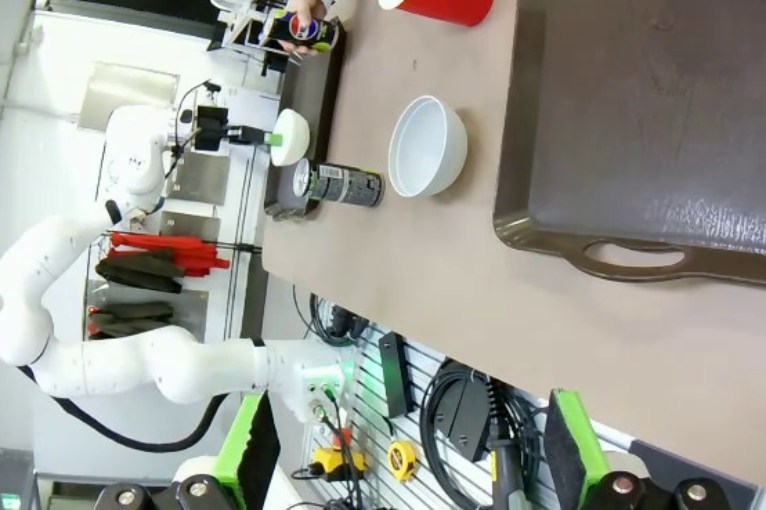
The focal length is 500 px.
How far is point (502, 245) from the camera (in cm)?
47.3
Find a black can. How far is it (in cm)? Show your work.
Location: (331, 183)
Edges: (293, 176), (382, 191)
Apparent size = sqrt((382 - 293)**2 + (191 - 176)**2) = 90 px
Physical size ~ 12.2 cm
Depth = focal length * physical size / apparent size = 500 * 12.2 / 90 = 67.8 cm
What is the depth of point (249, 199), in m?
3.914
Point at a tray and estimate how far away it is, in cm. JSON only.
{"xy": [665, 125], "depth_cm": 32.3}
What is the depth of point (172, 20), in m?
3.218
